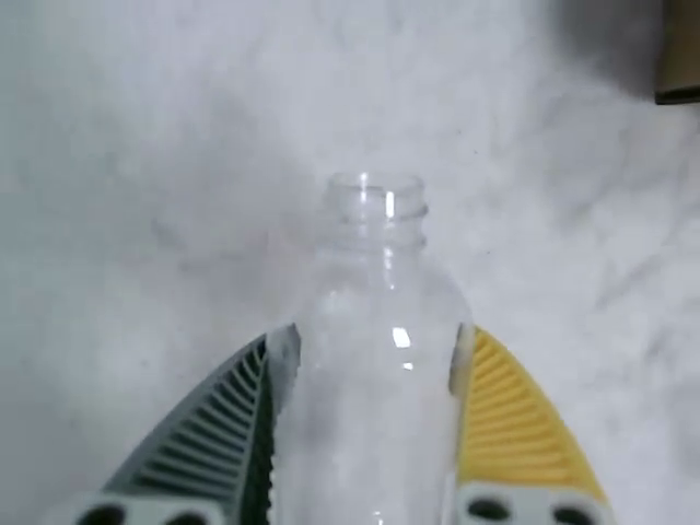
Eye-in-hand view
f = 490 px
distance camera to the surface at <479, 116>: 0.148 m
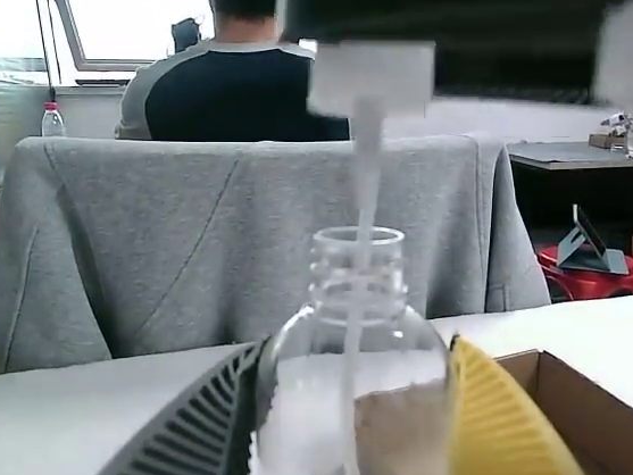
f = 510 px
distance camera to the surface at <552, 408>: 0.364 m
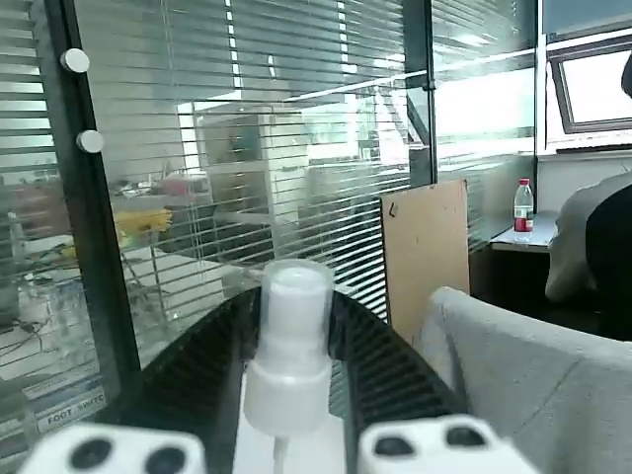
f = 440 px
distance camera to the surface at <26, 161>: 0.570 m
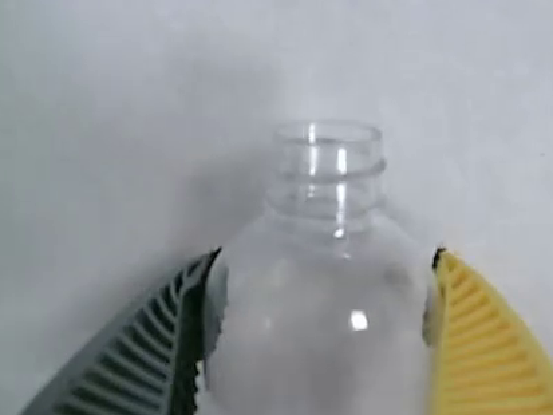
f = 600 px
distance camera to the surface at <54, 317>: 0.141 m
